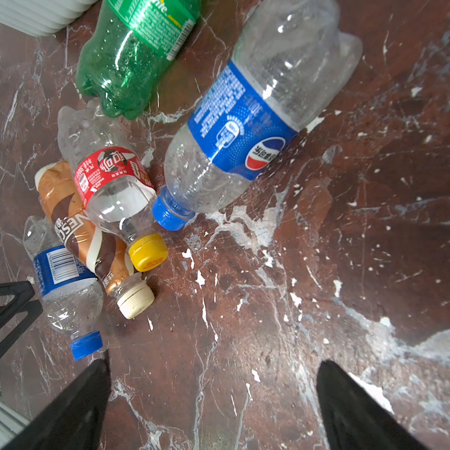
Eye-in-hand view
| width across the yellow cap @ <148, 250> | 29 mm |
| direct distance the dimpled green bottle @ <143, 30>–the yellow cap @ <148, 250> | 151 mm |
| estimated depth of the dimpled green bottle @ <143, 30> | 182 mm |
